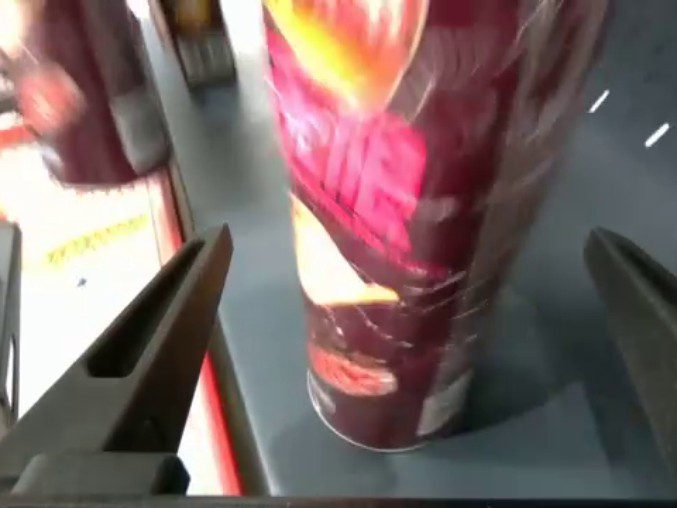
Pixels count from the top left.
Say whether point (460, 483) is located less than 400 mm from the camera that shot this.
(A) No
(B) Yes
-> (B) Yes
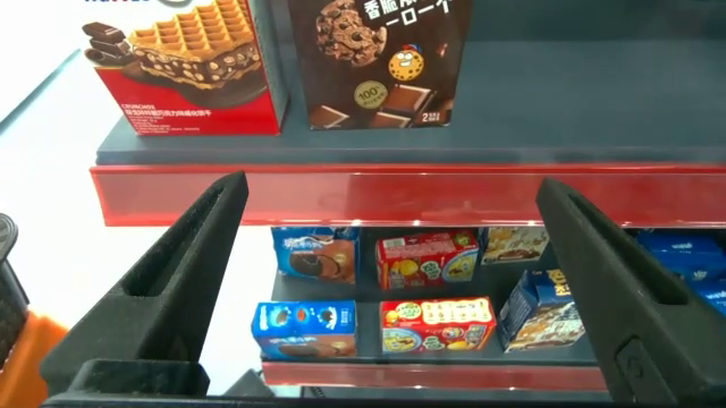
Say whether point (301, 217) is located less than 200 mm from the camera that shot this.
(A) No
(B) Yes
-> (A) No
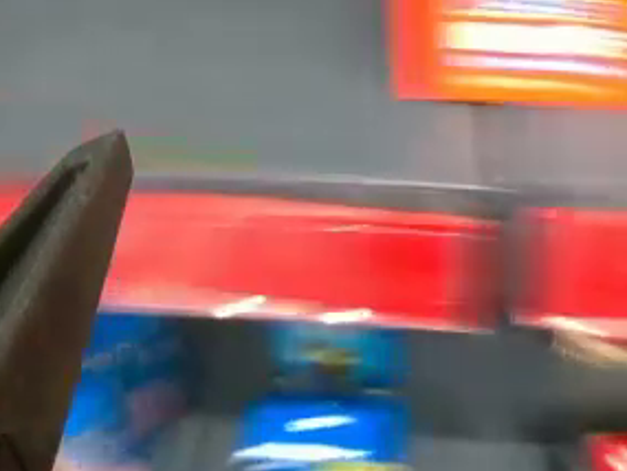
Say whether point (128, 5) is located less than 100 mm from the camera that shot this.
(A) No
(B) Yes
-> (A) No
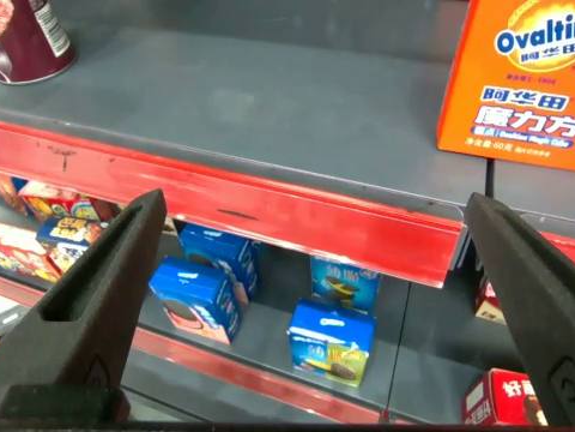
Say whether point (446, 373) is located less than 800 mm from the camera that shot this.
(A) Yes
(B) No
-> (A) Yes
